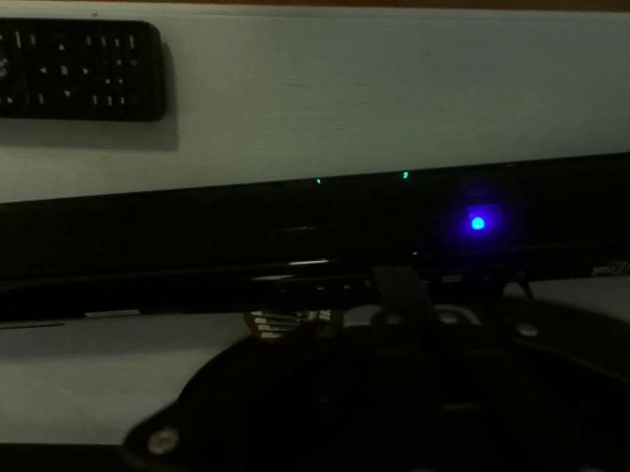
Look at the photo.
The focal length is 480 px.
(1) depth of pixel (x=91, y=172)
Answer in m.
Solution: Roughly 0.32m
(2) What is the depth value of pixel (x=155, y=321) (m)?
Solution: Roughly 0.35m
(3) hey which is further back, pixel (x=75, y=353) or pixel (x=571, y=65)
Solution: Pixel (x=75, y=353)
(4) how far between the black remote at pixel (x=27, y=69) and pixel (x=459, y=253)
Answer in m.
Solution: Roughly 0.26m
(5) What distance is the black remote at pixel (x=27, y=69) from the camera at (m)?
Solution: Roughly 0.27m
